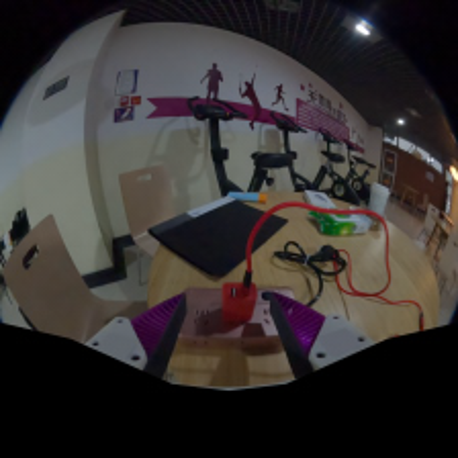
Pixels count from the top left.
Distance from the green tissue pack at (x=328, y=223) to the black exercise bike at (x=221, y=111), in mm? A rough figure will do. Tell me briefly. I'd say 1297 mm.
